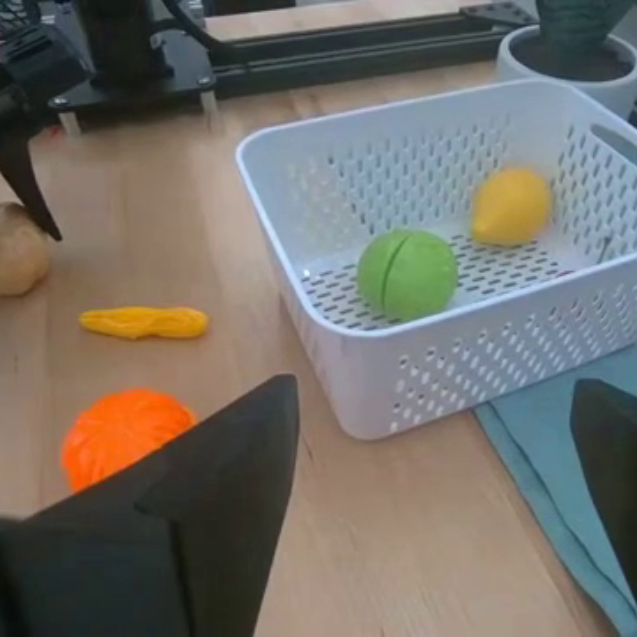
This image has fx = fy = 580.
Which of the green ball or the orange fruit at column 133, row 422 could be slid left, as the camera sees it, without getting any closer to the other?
the orange fruit

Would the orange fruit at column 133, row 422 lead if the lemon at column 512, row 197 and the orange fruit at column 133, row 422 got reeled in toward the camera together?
yes

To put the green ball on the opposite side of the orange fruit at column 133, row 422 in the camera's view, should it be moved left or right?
left

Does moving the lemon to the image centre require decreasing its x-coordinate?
yes

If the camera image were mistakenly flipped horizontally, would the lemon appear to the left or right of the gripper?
left

